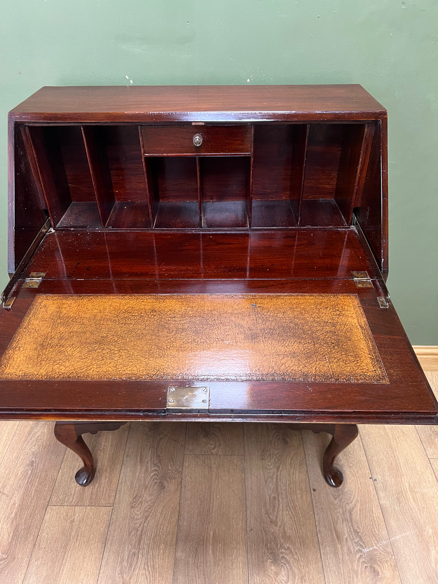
Question: Give the depth of the brass strike plate at (188, 399) relative to the camera.
A) 1.87 m
B) 0.95 m
C) 3.68 m
Answer: B) 0.95 m

Question: Does the small wooden drawer sit beyond the 2 m mark from the camera?
A) Yes
B) No
Answer: B) No

Question: What's the distance from my viewpoint to the cabriole leg at (79, 445)?
A) 2.38 m
B) 1.35 m
Answer: B) 1.35 m

Question: Pixel (423, 162) — depth?
A) 1.43 m
B) 3.10 m
Answer: A) 1.43 m

Question: Is the camera closer to pixel (372, 403) than to pixel (70, 297)?
A) Yes
B) No
Answer: A) Yes

Question: Say the depth of pixel (136, 328).
A) 1.86 m
B) 0.60 m
C) 1.06 m
D) 3.27 m
Answer: C) 1.06 m

